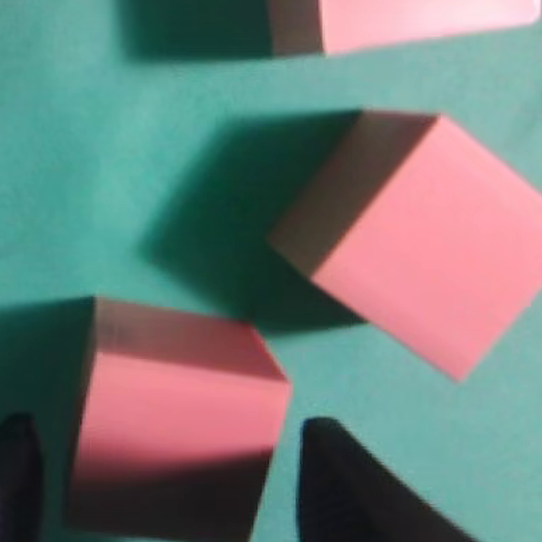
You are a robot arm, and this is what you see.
- How much jaw opening does the cube at (173,424) require?
- About 0.030 m
- what depth is the cube at (173,424) at
- About 0.103 m
